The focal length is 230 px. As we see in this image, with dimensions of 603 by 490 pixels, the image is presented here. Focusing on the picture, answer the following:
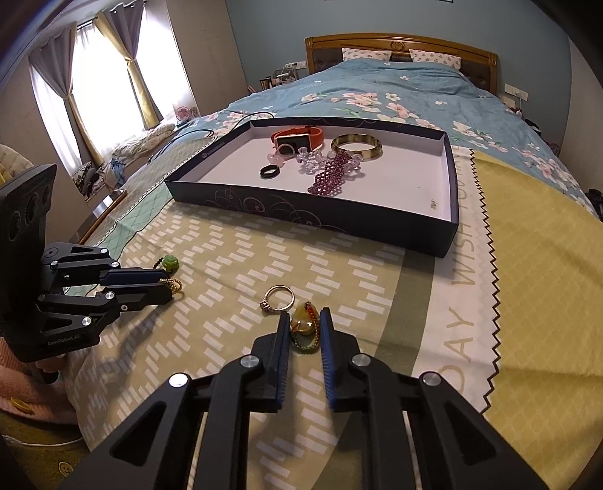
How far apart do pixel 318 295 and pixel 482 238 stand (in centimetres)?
14.1

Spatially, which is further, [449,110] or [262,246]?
[449,110]

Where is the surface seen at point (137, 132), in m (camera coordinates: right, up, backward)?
(-1.756, 1.365, -1.713)

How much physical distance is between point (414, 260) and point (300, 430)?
0.125 meters

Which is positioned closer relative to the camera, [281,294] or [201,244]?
[281,294]

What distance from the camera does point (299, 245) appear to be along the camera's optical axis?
0.171 m

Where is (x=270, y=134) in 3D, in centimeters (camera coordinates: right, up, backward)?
(-5.2, 20.1, -32.7)

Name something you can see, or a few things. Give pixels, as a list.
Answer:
- red cord (303, 326)
- gold ring (279, 296)

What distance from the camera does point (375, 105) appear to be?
550 millimetres

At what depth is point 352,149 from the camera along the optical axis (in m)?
0.256

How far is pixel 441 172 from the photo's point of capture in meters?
0.204

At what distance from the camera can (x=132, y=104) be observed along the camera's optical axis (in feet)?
4.881

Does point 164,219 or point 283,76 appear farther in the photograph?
point 283,76

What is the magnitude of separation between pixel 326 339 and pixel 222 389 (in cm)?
4.9

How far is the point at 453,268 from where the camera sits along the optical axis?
0.134 meters

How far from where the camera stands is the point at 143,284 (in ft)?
0.457

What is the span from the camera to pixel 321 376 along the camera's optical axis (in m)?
0.109

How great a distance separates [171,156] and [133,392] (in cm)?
45.1
